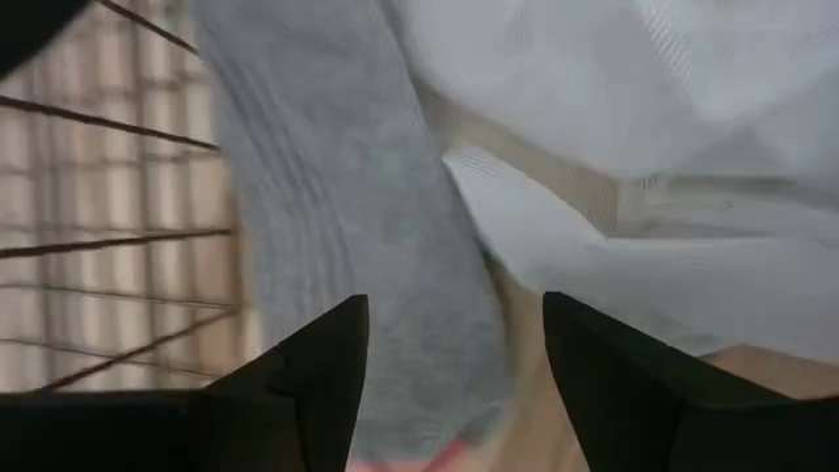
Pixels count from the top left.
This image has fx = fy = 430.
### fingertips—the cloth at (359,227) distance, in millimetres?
49

